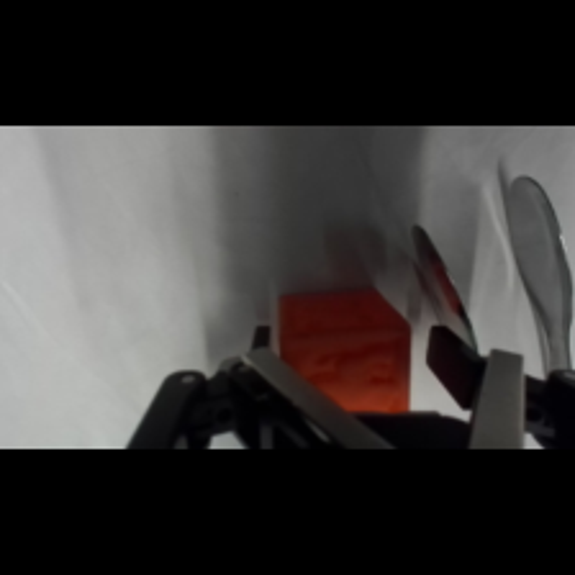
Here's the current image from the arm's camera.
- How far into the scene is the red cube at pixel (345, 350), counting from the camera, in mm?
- Approximately 133 mm.
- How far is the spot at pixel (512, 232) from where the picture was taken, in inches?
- It's about 6.6 in away.
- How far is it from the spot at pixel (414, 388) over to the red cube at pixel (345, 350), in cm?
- Looks like 8.9 cm.
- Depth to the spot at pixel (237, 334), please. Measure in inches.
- About 7.1 in from the camera.
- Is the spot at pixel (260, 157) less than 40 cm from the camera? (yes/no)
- Yes
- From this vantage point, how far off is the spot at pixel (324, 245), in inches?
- About 6.7 in from the camera.
